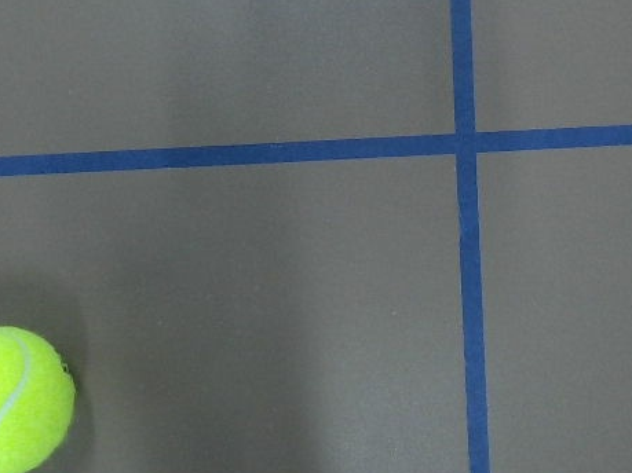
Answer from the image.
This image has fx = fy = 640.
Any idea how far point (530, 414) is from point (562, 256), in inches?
Approx. 3.2 inches
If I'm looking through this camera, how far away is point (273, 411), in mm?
Approx. 328 millimetres
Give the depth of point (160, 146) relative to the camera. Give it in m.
Approx. 0.322 metres
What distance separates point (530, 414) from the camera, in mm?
Approx. 323 millimetres
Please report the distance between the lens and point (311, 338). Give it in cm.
Approx. 32.5 centimetres
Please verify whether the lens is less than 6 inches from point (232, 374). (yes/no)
No
